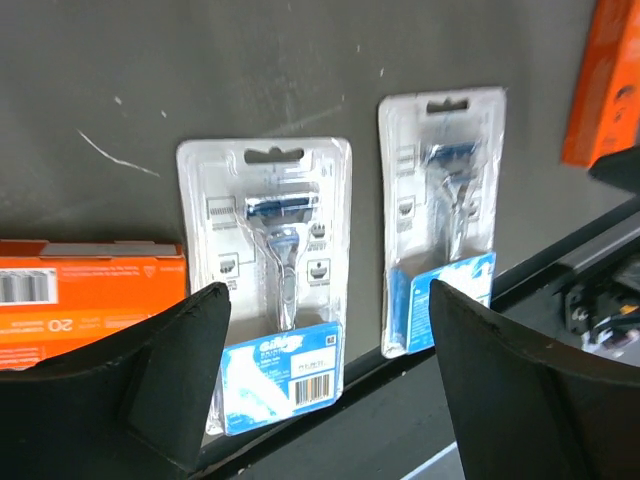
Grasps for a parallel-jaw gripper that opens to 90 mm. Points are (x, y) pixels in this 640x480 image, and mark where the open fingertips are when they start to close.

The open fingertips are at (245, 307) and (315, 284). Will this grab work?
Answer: Yes

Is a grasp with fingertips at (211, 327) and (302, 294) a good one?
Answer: Yes

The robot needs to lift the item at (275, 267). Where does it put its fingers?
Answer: [[212, 330], [343, 300]]

